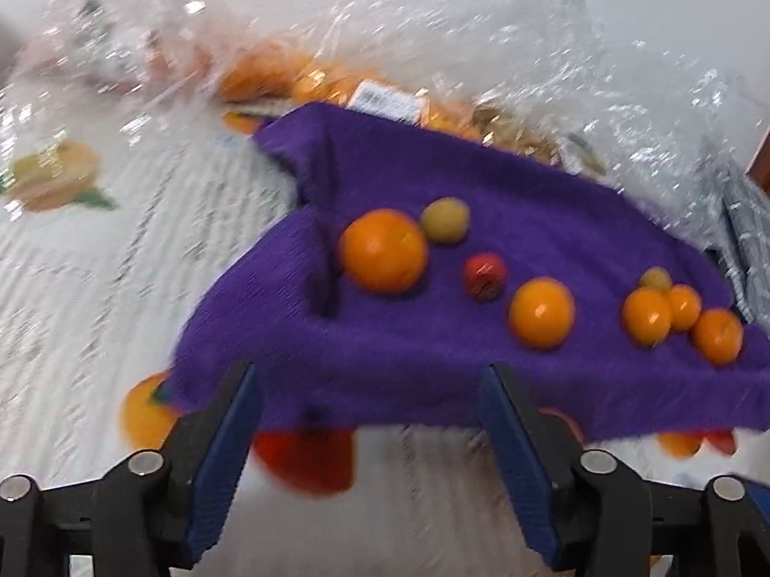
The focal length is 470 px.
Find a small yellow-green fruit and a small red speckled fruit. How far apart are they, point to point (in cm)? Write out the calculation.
Small yellow-green fruit: pixel (445, 221), depth ≈ 26.1 cm
Small red speckled fruit: pixel (483, 269), depth ≈ 23.3 cm
Difference across the image ≈ 3.0 cm
Depth difference = 26.1 - 23.3 = 2.8 cm
Distance = sqrt(difference across the image^2 + depth difference^2) = sqrt(3.0^2 + 2.8^2) = 4.1 cm
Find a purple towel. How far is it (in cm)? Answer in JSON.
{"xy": [342, 356], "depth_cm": 15.0}
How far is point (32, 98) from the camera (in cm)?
20.5
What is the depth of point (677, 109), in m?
0.355
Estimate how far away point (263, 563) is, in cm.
11.6
